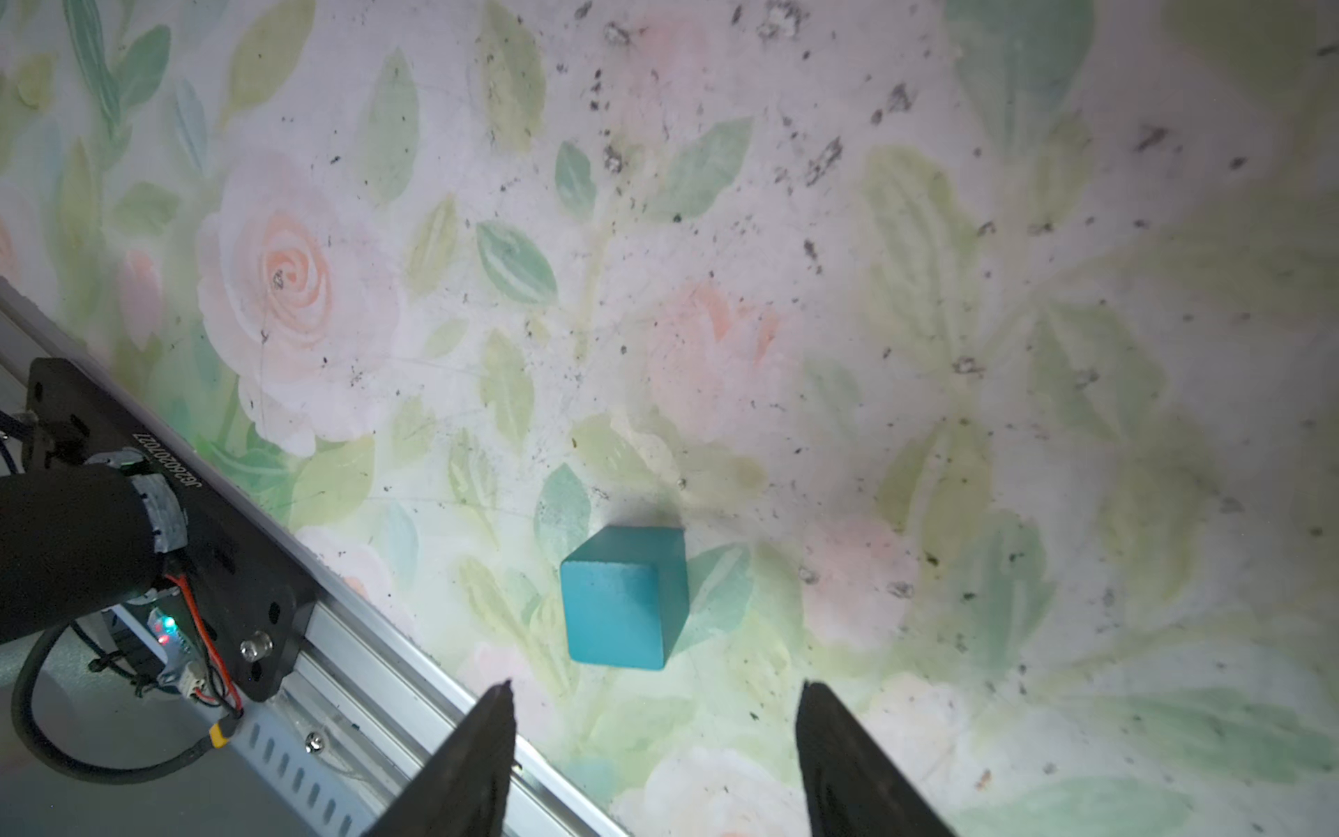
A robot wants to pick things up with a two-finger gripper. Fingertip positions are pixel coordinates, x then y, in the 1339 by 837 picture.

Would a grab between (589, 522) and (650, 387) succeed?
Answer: No

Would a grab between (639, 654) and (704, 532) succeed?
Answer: Yes

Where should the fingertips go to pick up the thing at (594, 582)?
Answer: [[540, 550], [753, 608]]

